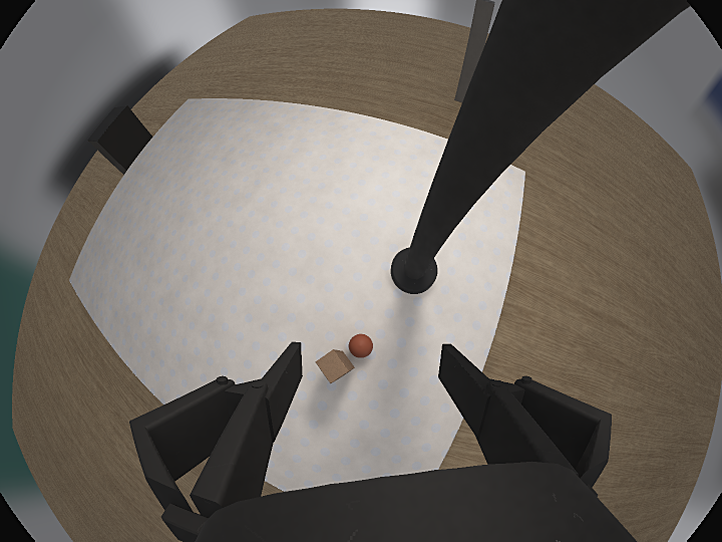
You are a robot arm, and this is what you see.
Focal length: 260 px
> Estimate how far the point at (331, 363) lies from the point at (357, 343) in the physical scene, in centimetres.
8.6 cm
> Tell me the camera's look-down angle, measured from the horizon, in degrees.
71°
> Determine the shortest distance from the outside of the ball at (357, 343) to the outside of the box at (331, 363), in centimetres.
1.1 cm
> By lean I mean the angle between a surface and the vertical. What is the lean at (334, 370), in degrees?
90°
